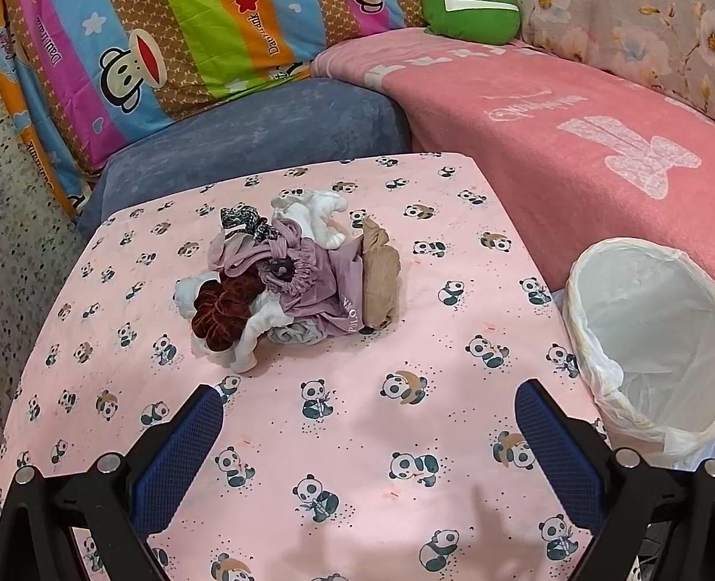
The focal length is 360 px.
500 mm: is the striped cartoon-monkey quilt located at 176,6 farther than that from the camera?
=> Yes
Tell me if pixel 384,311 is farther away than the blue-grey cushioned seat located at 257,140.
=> No
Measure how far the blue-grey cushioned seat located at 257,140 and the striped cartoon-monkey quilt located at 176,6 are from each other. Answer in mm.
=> 471 mm
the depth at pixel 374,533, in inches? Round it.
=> 8 in
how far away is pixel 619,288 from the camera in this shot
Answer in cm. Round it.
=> 37 cm
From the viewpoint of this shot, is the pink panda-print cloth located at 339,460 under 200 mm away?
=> No
